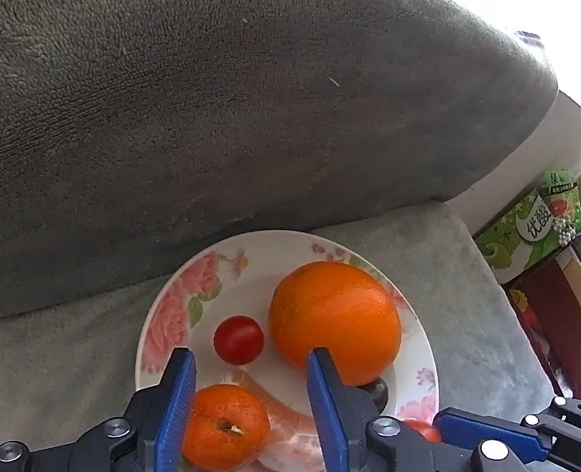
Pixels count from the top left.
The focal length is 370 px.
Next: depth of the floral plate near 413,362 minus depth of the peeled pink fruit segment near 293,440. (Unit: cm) About 6.1 cm
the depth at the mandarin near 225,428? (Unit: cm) About 13.2 cm
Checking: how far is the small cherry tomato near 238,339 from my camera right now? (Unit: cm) About 18.6 cm
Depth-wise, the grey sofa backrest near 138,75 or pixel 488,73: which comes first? The grey sofa backrest near 138,75
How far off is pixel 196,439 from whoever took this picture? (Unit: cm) About 12.9 cm
